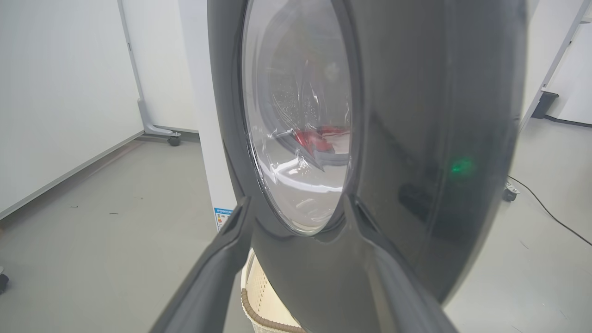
Along the camera's viewing axis, the point at (548, 158) is 122 cm out.
The point at (533, 247) sits 65 cm from the camera.
The point at (55, 321) appears at a camera distance of 42 cm.
Depth comparison of the point at (61, 185) and the point at (145, 124): the farther is the point at (145, 124).
From the lens, the point at (65, 266) is about 52 cm away.
From where the picture was taken, the point at (170, 165) is about 95 cm away.
In the real scene, the point at (548, 158) and the point at (65, 266) are separated by 213 cm, point to point.
The point at (55, 321) lies at a distance from the point at (61, 185) of about 58 cm.
